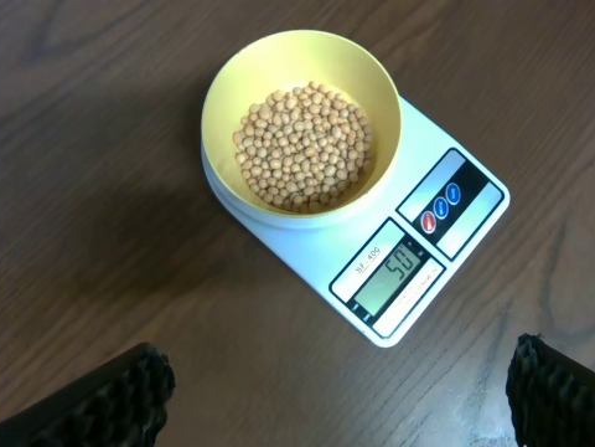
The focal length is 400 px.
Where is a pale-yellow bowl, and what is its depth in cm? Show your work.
Pixel: (293, 57)
Endpoints: (205, 104), (398, 143)
Size in the image = √((398 − 205)² + (143 − 104)²) = 197 px
Actual size ≈ 12.0 cm
Distance = focal length × actual size ÷ size in the image = 400 × 12.0 ÷ 197 = 24.4 cm
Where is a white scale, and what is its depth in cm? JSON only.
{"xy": [378, 261], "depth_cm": 28.5}
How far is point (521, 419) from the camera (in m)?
0.091
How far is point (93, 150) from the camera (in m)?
0.318
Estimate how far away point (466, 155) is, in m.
0.308
